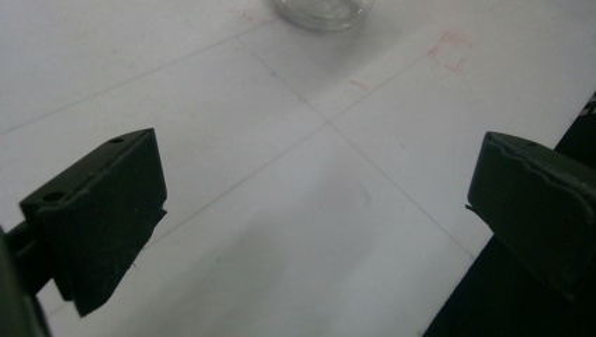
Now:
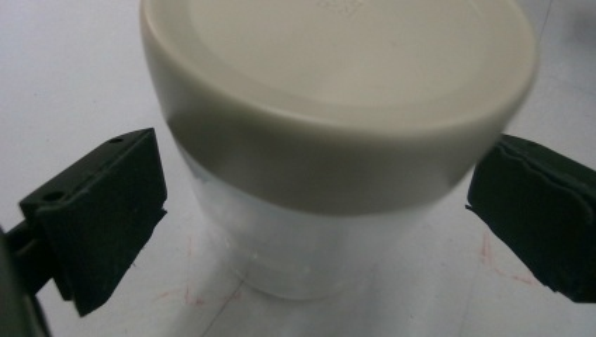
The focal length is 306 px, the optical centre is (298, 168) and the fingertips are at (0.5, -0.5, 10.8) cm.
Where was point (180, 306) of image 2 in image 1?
[239, 17]
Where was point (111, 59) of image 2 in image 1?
out of view
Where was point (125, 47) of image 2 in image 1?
out of view
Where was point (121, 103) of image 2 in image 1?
out of view
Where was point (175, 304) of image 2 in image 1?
[236, 15]
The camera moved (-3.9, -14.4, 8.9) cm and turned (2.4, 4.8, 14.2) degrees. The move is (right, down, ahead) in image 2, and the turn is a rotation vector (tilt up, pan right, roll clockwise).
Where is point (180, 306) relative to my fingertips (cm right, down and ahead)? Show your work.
Same point in image 1: (239, 17)
Lens distortion: small
Without the rotation = (239, 17) rotated by (-2.4, -4.8, -14.2) degrees = (179, 51)
Parallax in y = 51 - 306 = -255 px
Pixels from centre = 51 - 168 = -117 px
Depth = (focal length × move down - pixels from centre × move ahead) / parallax = (306 × (-14.4) - (-117) × 8.9) / (-255) = (-4406.4 - (-1041.3)) / (-255) = -3365.1 / (-255) = 13.2 cm
Right of the camera = (x - centre x) × depth / focal length = (180 - 298) × 13.2 / 306 = -5.1 cm
Down from the camera = (y - centre y) × depth / focal length = (306 - 168) × 13.2 / 306 = 6.0 cm
From the fingertips = (right, down, depth) - fingertips = (-5.1, 6.0, 13.2) - (0.5, -0.5, 10.8) = (-5.6, 6.5, 2.4) cm
Is that point where the fingertips would close? no
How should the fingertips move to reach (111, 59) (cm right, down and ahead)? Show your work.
Same point in image 1: out of view, so can't triangulate
Depth ≈ 21.0 cm
Right of the camera = (x - centre x) × depth / focal length = (111 - 298) × 21.0 / 306 = -12.8 cm
Down from the camera = (y - centre y) × depth / focal length = (59 - 168) × 21.0 / 306 = -7.5 cm
From the fingertips = (right, down, depth) - fingertips = (-12.8, -7.5, 21.0) - (0.5, -0.5, 10.8) = (-13.3, -7.0, 10.2) cm
Is that point where the fingertips would close? no
